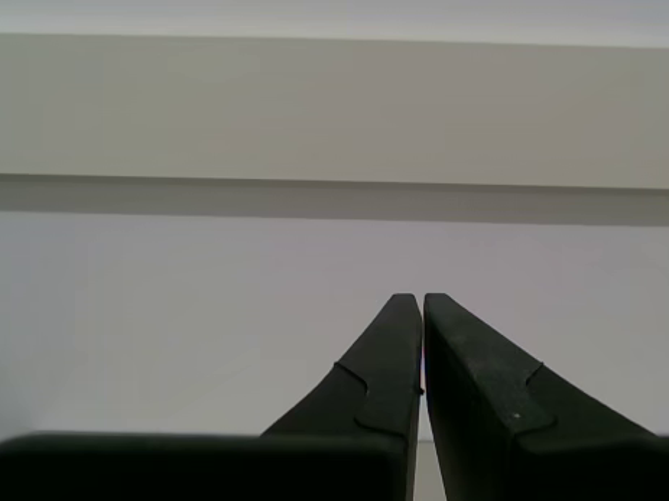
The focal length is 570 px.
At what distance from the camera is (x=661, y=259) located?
55.0 cm

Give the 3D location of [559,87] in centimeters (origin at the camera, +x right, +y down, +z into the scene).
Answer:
(18.4, -13.3, 44.8)

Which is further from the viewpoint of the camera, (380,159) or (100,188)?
(100,188)

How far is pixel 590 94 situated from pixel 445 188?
15.2 centimetres

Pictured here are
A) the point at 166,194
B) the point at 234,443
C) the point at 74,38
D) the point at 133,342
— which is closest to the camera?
the point at 234,443

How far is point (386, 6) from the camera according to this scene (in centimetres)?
44.4

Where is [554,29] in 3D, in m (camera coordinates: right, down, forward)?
(0.179, -0.180, 0.444)

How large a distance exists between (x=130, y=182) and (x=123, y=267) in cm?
9.2

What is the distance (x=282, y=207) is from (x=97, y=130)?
17.4cm

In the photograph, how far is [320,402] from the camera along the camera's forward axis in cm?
6.5

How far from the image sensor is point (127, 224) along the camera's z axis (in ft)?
1.839

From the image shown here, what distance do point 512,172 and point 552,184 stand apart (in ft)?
0.123

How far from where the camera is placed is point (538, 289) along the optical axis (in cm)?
56.4

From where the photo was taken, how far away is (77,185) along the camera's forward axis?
548mm

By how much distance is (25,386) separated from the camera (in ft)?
2.025

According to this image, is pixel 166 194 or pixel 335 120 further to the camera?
pixel 166 194

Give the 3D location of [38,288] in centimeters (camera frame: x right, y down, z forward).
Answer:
(-29.6, 3.7, 58.4)

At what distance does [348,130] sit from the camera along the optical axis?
467mm

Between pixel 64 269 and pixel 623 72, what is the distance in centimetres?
54.6

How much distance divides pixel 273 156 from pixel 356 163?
0.069 metres

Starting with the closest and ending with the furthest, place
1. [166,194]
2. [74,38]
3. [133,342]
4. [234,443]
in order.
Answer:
[234,443] < [74,38] < [166,194] < [133,342]

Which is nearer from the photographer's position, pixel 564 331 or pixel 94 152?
pixel 94 152

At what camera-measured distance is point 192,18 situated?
455mm
